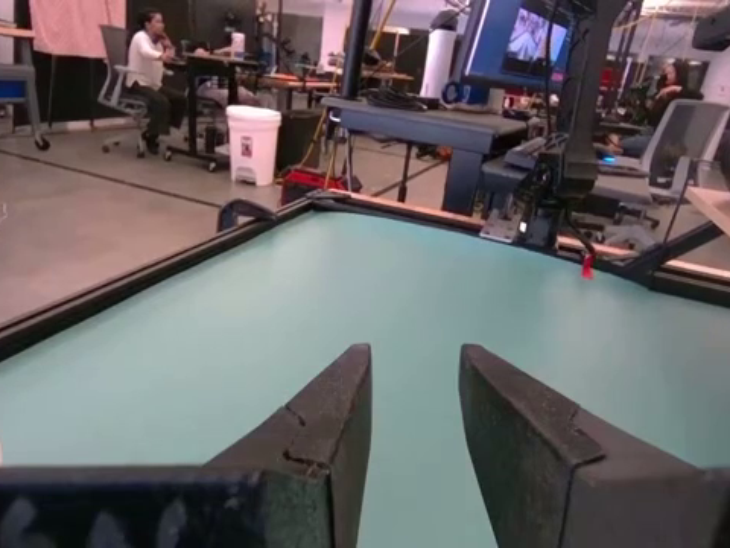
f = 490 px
### depth check: point <460, 178> vs point <140, 152>, which is farther
Comparing how far point <460, 178> and point <140, 152> are from the camera, the farther is point <140, 152>.

### depth check: point <47, 308> vs point <583, 433>, which is farther
Comparing how far point <47, 308> and point <583, 433> are from the camera, the farther is point <47, 308>.

### depth check: point <672, 268> vs point <31, 127>, which is farther
Comparing how far point <672, 268> and point <31, 127> are from the camera, the farther is point <31, 127>.

### Check whether the distance from the camera to point <365, 509> exceeds 24 inches. Return a boolean.
false

